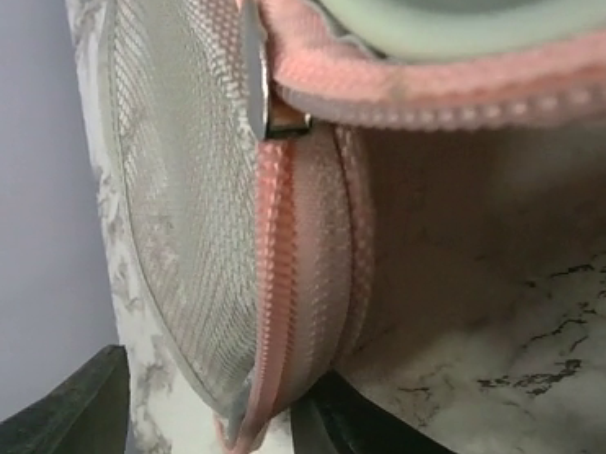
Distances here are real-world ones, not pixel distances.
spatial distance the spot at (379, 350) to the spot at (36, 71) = 20.3 in
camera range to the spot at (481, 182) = 6.0 in
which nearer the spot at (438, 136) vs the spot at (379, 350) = The spot at (438, 136)
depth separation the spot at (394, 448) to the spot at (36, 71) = 19.9 in
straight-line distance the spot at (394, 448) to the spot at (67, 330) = 20.7 in
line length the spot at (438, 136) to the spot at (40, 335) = 18.9 in
